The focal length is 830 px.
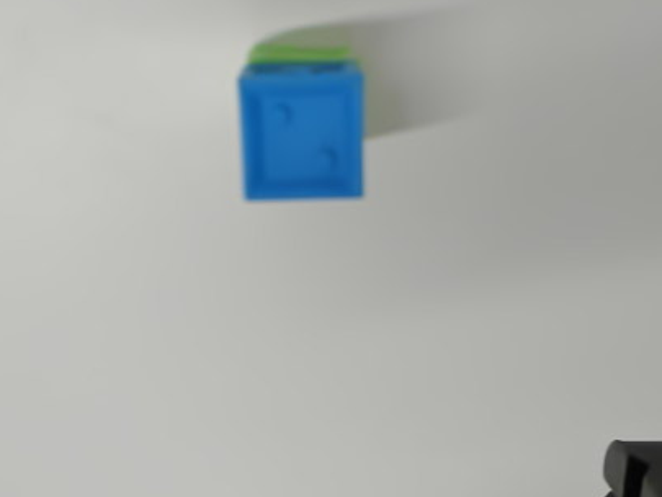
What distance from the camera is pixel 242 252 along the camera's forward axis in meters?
0.478

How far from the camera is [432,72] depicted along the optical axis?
17.78 inches

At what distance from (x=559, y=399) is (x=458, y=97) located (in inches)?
7.68

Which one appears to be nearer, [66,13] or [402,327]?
[66,13]

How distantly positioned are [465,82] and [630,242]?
13.4cm

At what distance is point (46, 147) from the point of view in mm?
457

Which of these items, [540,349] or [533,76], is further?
[540,349]

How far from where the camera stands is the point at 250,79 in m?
0.349

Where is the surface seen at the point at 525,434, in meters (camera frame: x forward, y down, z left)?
(0.517, 0.114, -0.119)

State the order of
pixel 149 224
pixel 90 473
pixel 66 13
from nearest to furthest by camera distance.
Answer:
pixel 66 13 → pixel 149 224 → pixel 90 473

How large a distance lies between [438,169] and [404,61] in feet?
0.207

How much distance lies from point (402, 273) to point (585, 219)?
0.107 m

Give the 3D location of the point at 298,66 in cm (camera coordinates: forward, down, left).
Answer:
(40.0, -8.8, 1.6)

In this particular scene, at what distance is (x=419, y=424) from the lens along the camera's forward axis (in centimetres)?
51.4

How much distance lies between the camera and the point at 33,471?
51.8 cm

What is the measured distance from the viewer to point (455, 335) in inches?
19.58

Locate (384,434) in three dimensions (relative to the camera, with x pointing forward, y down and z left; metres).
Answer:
(0.515, 0.115, -0.033)

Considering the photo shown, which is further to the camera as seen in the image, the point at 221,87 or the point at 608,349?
the point at 608,349

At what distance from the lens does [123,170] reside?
0.462 m

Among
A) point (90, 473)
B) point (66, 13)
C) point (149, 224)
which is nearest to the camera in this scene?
point (66, 13)

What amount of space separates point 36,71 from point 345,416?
0.270m

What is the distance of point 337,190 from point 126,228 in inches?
6.40

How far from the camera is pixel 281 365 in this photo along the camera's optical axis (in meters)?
0.500
